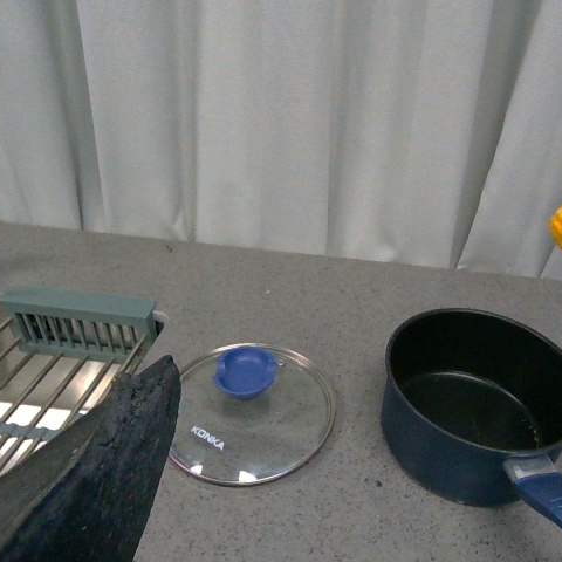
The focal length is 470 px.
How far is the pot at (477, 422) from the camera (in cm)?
41.5
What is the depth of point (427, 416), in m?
0.46
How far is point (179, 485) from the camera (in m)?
0.39
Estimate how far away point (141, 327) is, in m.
0.58
